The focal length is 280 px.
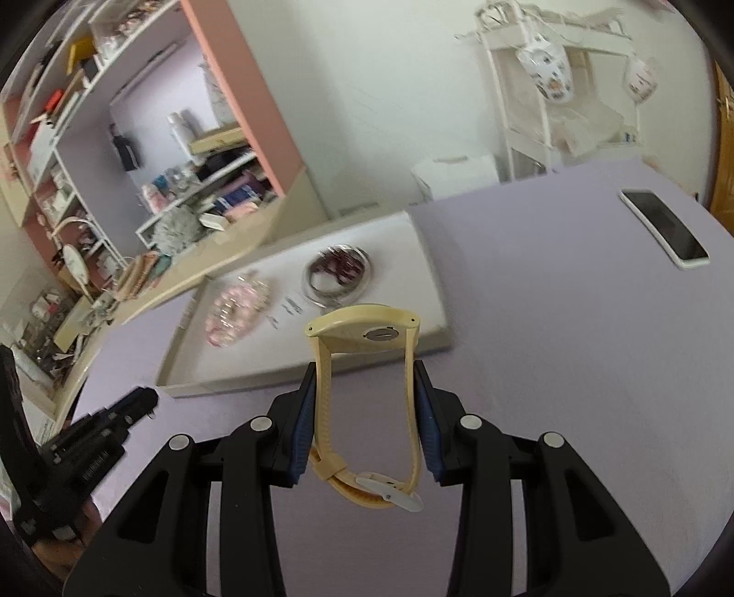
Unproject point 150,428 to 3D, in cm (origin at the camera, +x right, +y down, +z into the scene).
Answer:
(-24.7, 14.8, 22.6)

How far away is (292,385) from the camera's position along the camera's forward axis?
0.703ft

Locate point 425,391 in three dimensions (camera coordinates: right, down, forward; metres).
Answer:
(0.021, 0.032, 0.094)

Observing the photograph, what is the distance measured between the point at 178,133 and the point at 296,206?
0.456 metres

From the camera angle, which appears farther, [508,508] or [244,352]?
[244,352]

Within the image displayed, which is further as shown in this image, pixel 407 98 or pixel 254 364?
pixel 407 98

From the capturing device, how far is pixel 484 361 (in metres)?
0.177

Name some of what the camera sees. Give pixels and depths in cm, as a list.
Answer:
- cream watch (367, 330): 12.0 cm

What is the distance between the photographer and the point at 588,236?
21.2 cm

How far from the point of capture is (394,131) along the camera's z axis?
696 millimetres

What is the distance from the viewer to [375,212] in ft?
1.050

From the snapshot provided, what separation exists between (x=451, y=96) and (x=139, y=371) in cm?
92.8

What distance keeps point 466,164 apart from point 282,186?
0.508 m

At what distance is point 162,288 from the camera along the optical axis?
50.9 centimetres

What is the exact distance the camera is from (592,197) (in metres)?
0.247

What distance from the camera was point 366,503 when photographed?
93 mm

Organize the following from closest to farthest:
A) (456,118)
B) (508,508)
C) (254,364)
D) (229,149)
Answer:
(508,508)
(254,364)
(229,149)
(456,118)

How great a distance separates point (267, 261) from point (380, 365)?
0.740 ft
